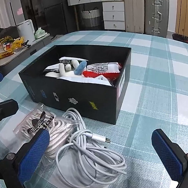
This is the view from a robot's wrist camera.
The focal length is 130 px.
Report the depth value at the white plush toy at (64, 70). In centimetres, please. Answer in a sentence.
The camera is separated from the white plush toy at (64, 70) by 21.5 centimetres.
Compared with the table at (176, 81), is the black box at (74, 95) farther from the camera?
Nope
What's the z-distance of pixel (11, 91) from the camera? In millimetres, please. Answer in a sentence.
The camera is separated from pixel (11, 91) by 284 millimetres.
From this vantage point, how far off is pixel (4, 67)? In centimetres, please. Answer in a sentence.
From the lens, pixel (4, 67) is about 72.4 centimetres away.
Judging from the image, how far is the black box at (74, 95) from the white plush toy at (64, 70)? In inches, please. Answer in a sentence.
The Euclidean distance from the black box at (74, 95) to the white plush toy at (64, 70) measures 2.7 inches.
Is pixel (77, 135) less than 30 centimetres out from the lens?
Yep
